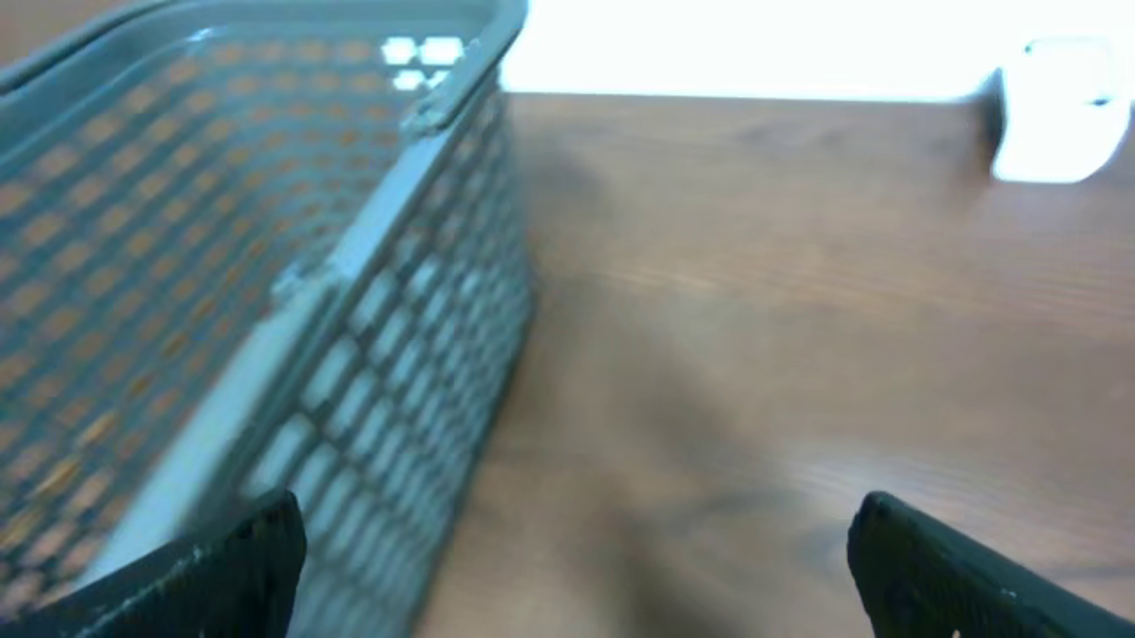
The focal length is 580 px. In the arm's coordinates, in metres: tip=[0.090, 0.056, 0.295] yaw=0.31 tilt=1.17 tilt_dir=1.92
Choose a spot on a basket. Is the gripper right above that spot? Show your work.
Basket: at (164, 342)
Spot straight below the gripper: below the picture
Gap right in the picture ≈ -0.322 m
Gap up in the picture ≈ 0.225 m
Picture right, in the arm's axes = (cos(yaw), sin(yaw)) = (cos(0.31), sin(0.31)) = (0.952, 0.305)
Picture up, in the arm's axes = (-sin(yaw), cos(yaw)) = (-0.305, 0.952)
Move = gap right × picture right + gap up × picture up = -0.322 × (0.952, 0.305) + 0.225 × (-0.305, 0.952) = (-0.375, 0.116) m
New position = tip + move = (0.090, 0.056) + (-0.375, 0.116) = (-0.285, 0.172) m
Distance to move = √((-0.375)² + 0.116²) = 0.393 m
Lined up (within 0.02 m)? 0.393 ≥ 0.02, so no
